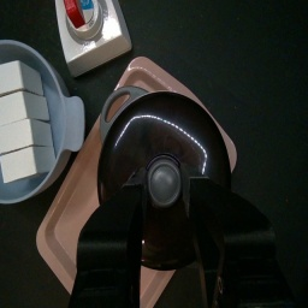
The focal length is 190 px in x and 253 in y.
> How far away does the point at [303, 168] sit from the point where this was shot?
22.6 cm.
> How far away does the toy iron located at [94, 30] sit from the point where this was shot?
21.1 cm.
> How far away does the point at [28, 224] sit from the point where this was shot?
25.2 cm.
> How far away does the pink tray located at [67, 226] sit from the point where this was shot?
24.7 cm.
